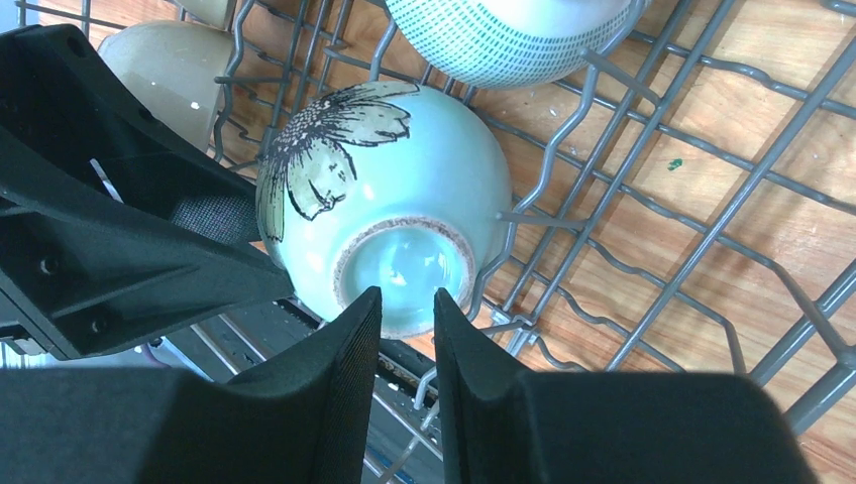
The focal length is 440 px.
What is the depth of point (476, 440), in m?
0.051
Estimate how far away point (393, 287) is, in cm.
16.5
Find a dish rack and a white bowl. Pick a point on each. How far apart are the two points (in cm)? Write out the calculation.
Dish rack: pixel (298, 81), depth ~ 29.0 cm
White bowl: pixel (385, 189), depth ~ 15.3 cm
Difference across the image ~ 11.3 cm
Depth difference = 29.0 - 15.3 = 13.7 cm
Straight-line distance = sqrt(difference across the image**2 + depth difference**2) = sqrt(11.3**2 + 13.7**2) = 17.8 cm
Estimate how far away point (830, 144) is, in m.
0.159
